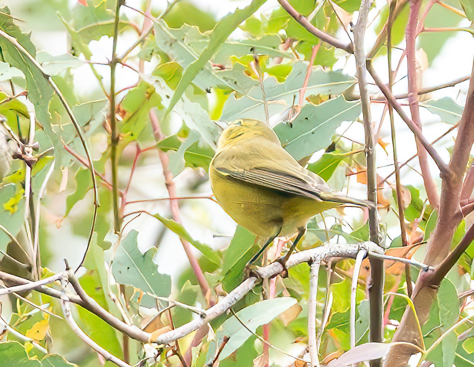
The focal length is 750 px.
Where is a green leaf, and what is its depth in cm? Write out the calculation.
Location: (284, 92)
Edge pixels: (222, 111), (351, 77)
Apparent size = √((351 - 222)² + (111 - 77)²) = 133 px
Actual size ≈ 7.6 cm
Depth = focal length · actual size / apparent size = 750 · 7.6 / 133 = 42.9 cm
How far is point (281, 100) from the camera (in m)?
0.44
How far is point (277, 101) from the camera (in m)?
0.43
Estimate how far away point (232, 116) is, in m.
0.43
